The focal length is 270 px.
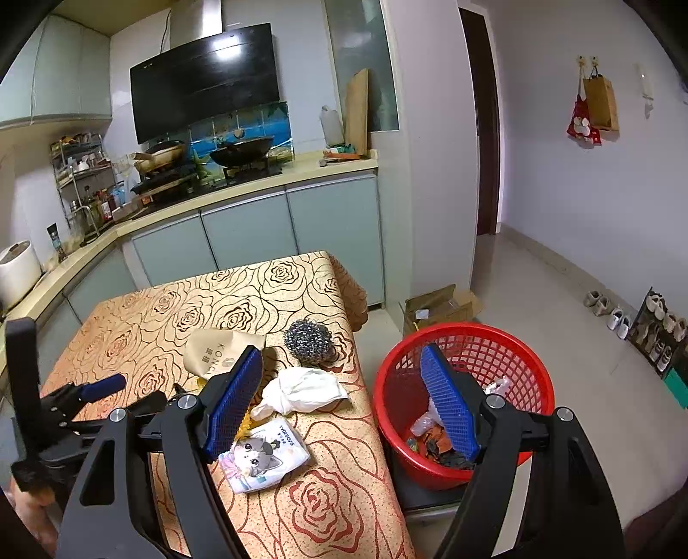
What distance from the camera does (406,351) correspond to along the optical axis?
31.1 cm

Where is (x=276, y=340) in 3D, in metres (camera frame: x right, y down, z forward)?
(-0.086, 0.077, 0.337)

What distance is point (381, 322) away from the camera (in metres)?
1.363

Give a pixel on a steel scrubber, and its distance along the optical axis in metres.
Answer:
(308,337), 0.280 metres

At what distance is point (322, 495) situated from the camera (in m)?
0.165

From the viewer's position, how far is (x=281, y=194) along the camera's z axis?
0.990m

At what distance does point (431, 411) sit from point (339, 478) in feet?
0.642

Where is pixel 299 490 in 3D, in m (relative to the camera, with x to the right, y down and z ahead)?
(-0.035, 0.174, 0.170)

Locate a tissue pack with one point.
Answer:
(264, 458)

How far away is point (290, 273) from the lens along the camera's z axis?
0.491 m

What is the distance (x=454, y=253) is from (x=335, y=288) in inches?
30.08

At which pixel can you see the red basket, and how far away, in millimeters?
(403, 401), 337 millimeters

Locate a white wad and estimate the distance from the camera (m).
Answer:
(300, 388), 0.237 m

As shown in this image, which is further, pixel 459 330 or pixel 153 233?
pixel 153 233

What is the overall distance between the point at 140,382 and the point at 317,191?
923 millimetres

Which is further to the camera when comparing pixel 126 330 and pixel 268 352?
pixel 126 330

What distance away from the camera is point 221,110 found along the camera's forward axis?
1092mm

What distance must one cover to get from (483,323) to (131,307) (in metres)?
1.434

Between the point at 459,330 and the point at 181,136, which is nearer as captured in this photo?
the point at 459,330

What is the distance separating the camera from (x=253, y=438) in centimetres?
19.2

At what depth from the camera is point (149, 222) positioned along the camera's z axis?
2.874ft
